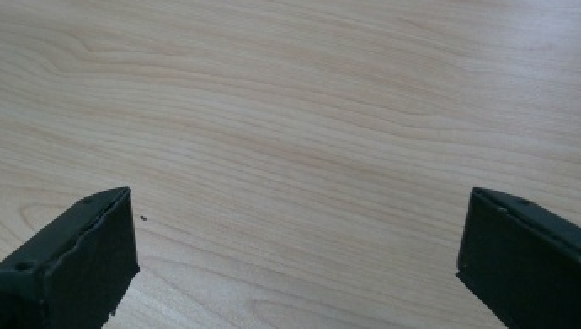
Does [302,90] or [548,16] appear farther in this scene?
[548,16]

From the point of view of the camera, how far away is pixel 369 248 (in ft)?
0.490

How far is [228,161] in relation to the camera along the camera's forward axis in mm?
178

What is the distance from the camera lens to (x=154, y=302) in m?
0.133

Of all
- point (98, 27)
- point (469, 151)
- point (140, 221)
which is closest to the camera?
point (140, 221)

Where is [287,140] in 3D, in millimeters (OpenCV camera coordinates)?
(-2, -12, 187)

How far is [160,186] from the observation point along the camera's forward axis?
0.167 metres

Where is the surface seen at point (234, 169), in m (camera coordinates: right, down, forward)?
(-0.027, 0.003, 0.174)

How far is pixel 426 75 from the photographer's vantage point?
22.3 cm

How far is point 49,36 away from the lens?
0.819 ft

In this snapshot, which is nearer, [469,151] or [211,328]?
[211,328]

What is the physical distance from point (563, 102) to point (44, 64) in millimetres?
308

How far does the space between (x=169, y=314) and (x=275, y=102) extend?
124mm

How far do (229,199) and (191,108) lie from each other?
6.7 centimetres

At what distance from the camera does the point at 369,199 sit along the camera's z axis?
0.165 meters

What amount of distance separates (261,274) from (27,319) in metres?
0.092

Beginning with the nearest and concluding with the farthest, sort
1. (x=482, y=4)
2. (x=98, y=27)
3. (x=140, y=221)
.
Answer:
1. (x=140, y=221)
2. (x=98, y=27)
3. (x=482, y=4)

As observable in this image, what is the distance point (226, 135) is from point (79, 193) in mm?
76

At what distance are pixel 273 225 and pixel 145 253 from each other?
54mm

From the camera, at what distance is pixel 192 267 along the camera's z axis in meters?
0.142

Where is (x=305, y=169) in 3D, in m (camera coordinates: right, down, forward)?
(0.007, 0.003, 0.175)

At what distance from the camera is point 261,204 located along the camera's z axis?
0.162m

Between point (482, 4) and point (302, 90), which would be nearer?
point (302, 90)
